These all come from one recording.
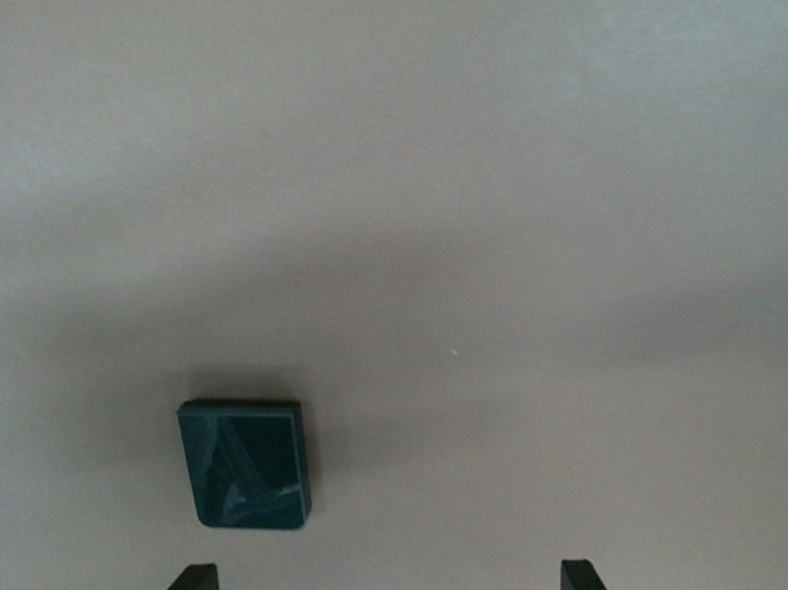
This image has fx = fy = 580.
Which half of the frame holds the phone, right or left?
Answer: Left.
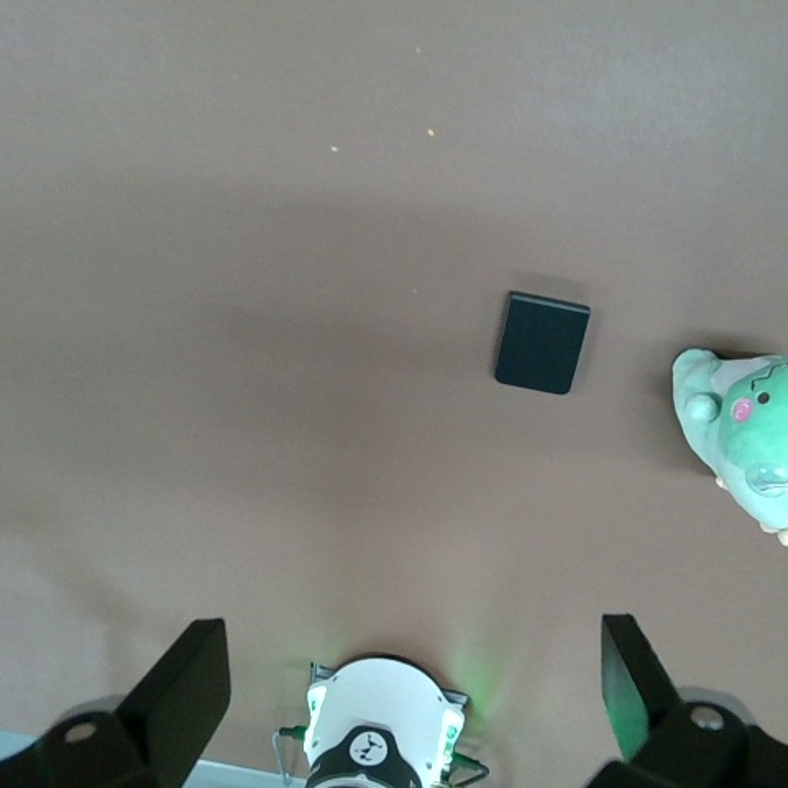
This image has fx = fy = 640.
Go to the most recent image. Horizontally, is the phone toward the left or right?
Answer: Right.
